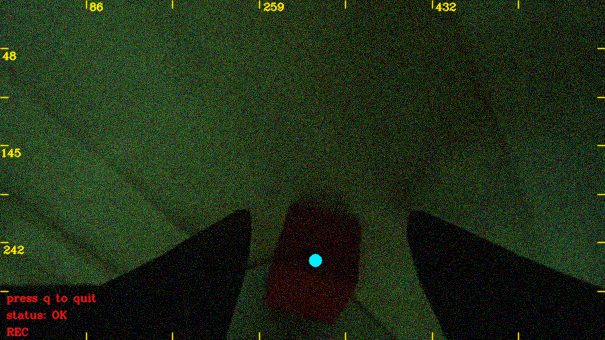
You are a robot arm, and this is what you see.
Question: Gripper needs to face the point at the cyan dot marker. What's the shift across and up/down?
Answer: left: 0.3 in and down: 0.3 in

